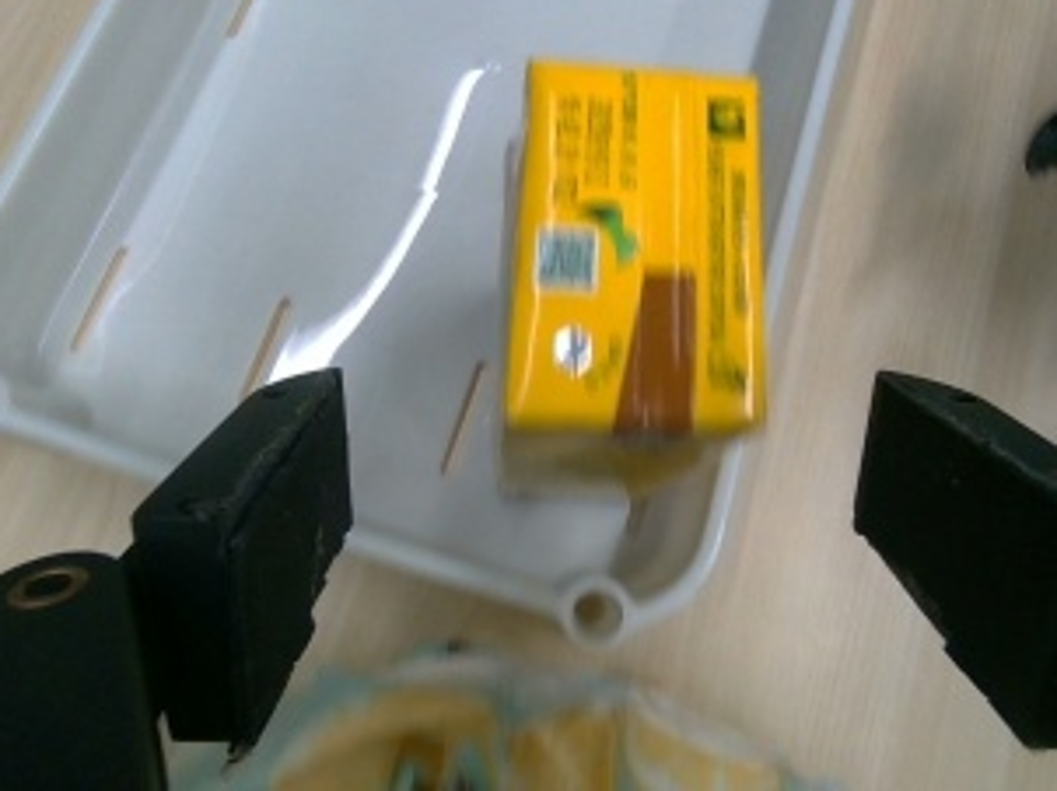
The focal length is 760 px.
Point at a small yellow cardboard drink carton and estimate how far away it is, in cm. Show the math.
Pixel: (635, 267)
Endpoints: (515, 267), (760, 285)
Size in pixels = √((760 - 515)² + (285 - 267)²) = 246 px
True size ≈ 3.9 cm
Depth = focal length × true size / size in pixels = 760 × 3.9 / 246 = 12.0 cm
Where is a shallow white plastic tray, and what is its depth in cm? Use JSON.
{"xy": [145, 162], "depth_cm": 24.7}
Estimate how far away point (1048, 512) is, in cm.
6.9
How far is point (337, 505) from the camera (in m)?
0.095
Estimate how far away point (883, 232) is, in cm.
24.3
